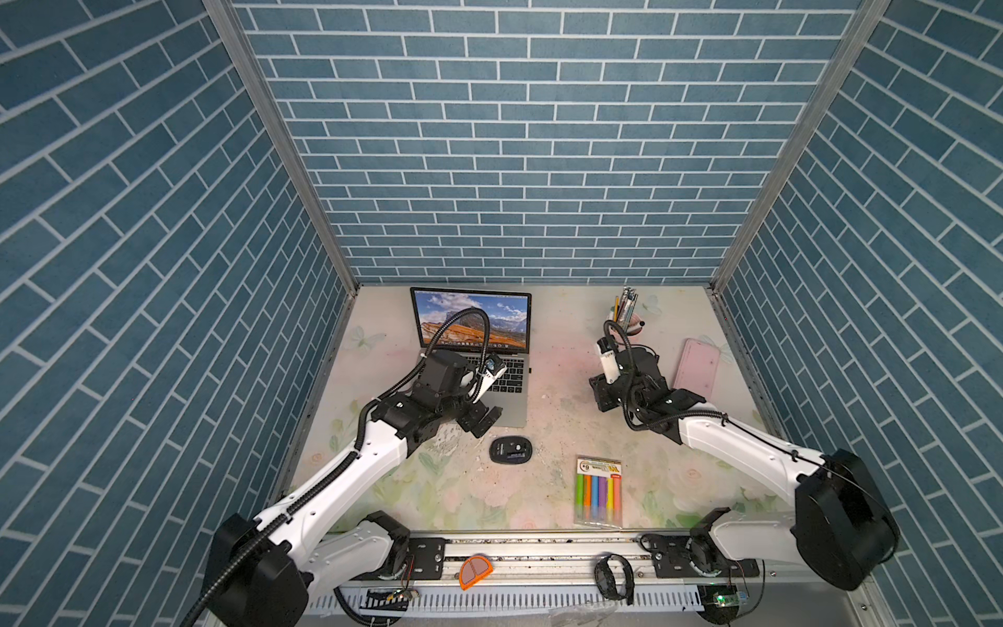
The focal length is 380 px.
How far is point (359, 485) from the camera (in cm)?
48.4
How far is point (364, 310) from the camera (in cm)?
118.8
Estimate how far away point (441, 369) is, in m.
0.597
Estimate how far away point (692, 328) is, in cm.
113.5
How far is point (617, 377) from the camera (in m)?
0.704
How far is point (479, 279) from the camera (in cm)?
126.5
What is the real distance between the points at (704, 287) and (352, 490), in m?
1.163
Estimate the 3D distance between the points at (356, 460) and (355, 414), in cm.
51.1
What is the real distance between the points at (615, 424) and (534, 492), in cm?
25.6
